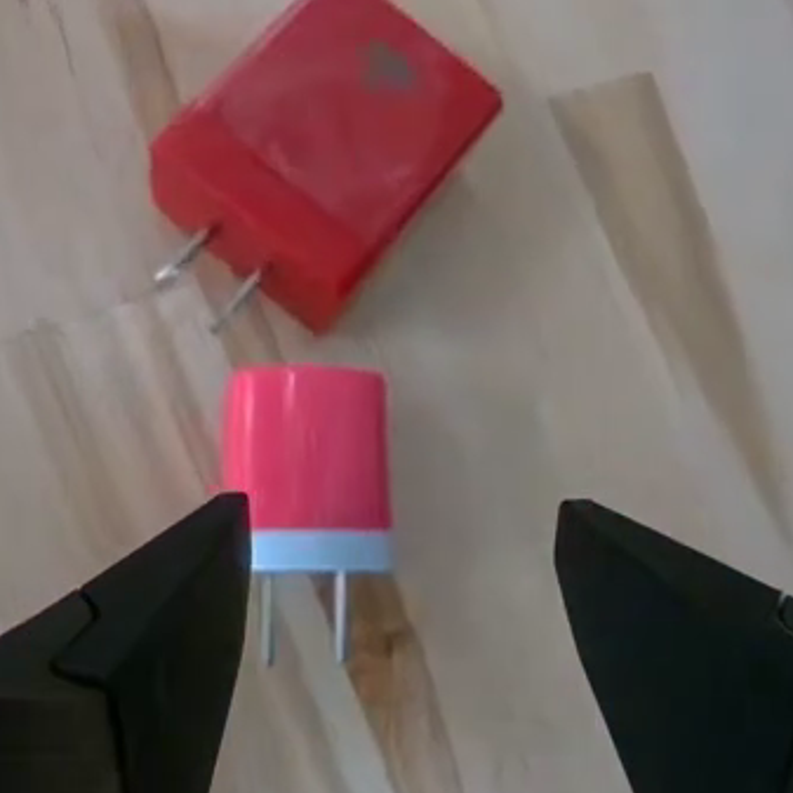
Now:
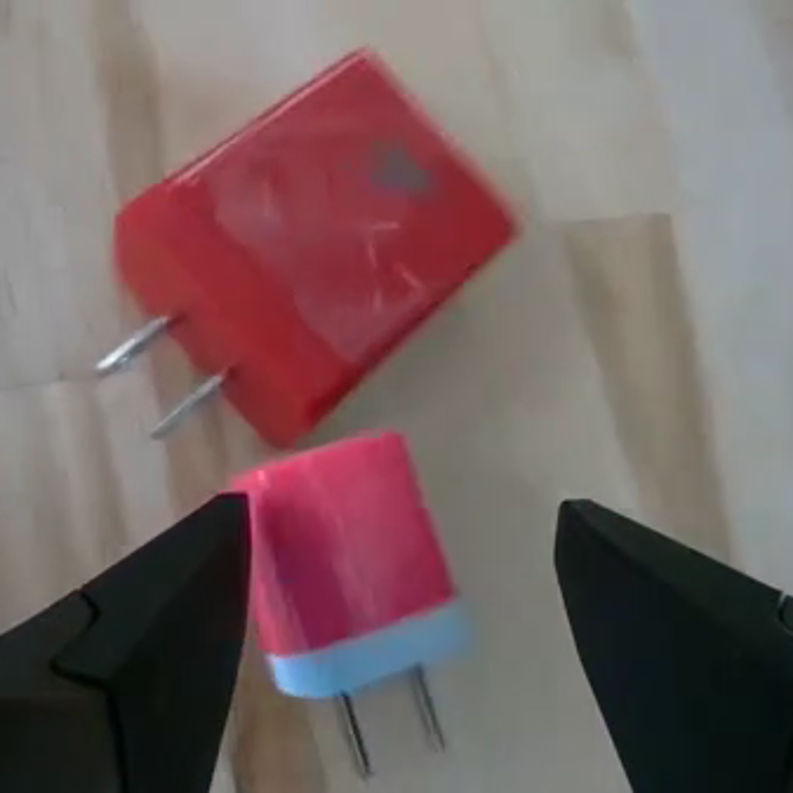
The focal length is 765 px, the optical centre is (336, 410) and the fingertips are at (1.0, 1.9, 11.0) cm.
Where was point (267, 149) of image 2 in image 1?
[267, 65]
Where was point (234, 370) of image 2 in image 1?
[268, 266]
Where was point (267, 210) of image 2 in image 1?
[275, 121]
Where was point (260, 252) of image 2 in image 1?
[274, 159]
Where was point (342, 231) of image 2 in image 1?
[343, 129]
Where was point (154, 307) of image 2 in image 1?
[192, 224]
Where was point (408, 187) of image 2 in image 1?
[395, 79]
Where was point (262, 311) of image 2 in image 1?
[283, 210]
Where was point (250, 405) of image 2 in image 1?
[286, 296]
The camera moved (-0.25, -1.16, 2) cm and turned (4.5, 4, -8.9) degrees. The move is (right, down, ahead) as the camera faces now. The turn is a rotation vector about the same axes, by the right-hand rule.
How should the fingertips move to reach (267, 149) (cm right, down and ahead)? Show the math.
Match in image 1: (267, 65)
Lens distortion: small
Corrected for the turn = (267, 65) rotated by (-4.5, -4, 8.9) degrees = (264, 123)
Shift in y = 123 - 149 = -26 px
Pixels from centre = 123 - 410 = -287 px
Depth = (focal length * move down - pixels from centre * move ahead) / shift = (765 * (-1.16) - (-287) * 2) / (-26) = (-887.4 - (-574)) / (-26) = -313.4 / (-26) = 12.1 cm
Right of the camera = (x - centre x) * depth / focal length = (267 - 336) * 12.1 / 765 = -1.1 cm
Down from the camera = (y - centre y) * depth / focal length = (149 - 410) * 12.1 / 765 = -4.1 cm
From the fingertips = (right, down, depth) - fingertips = (-1.1, -4.1, 12.1) - (1.0, 1.9, 11.0) = (-2.1, -6.0, 1.1) cm
If I closed now, would that point be between the fingertips? no
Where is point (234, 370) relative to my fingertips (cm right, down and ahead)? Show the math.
Match in image 1: (268, 266)
Lens distortion: small
Corrected for the turn = (268, 266) rotated by (-4.5, -4, 8.9) degrees = (234, 314)
Shift in y = 314 - 370 = -56 px
Pixels from centre = 314 - 410 = -96 px
Depth = (focal length * move down - pixels from centre * move ahead) / shift = (765 * (-1.16) - (-96) * 2) / (-56) = (-887.4 - (-192)) / (-56) = -695.4 / (-56) = 12.4 cm
Right of the camera = (x - centre x) * depth / focal length = (234 - 336) * 12.4 / 765 = -1.7 cm
Down from the camera = (y - centre y) * depth / focal length = (370 - 410) * 12.4 / 765 = -0.6 cm
From the fingertips = (right, down, depth) - fingertips = (-1.7, -0.6, 12.4) - (1.0, 1.9, 11.0) = (-2.7, -2.5, 1.4) cm
If I closed now, would that point be between the fingertips? no
